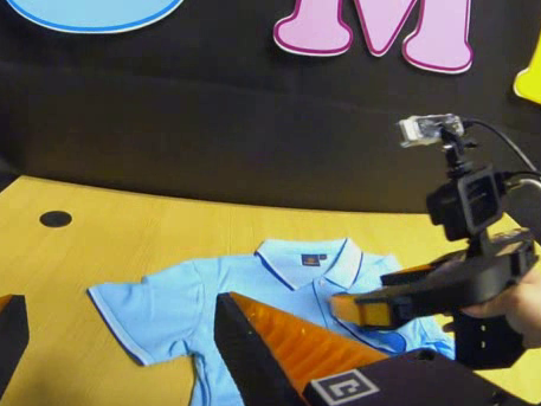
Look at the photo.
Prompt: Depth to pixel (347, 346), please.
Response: I'd estimate 12.3 centimeters.

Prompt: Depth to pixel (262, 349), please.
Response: I'd estimate 12.0 centimeters.

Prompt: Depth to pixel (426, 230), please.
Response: I'd estimate 71.8 centimeters.

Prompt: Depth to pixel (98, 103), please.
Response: I'd estimate 51.4 centimeters.

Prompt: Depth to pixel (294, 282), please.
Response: I'd estimate 52.8 centimeters.

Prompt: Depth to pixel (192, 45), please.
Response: I'd estimate 46.9 centimeters.

